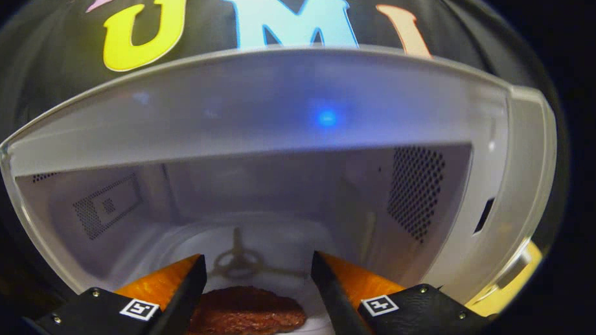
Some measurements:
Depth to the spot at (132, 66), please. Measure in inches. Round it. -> 14
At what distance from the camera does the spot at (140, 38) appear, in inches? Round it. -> 13
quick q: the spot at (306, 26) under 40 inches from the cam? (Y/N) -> Y
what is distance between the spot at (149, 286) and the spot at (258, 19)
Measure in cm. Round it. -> 56
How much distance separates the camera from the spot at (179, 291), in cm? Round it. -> 8
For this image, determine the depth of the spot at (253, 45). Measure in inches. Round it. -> 15
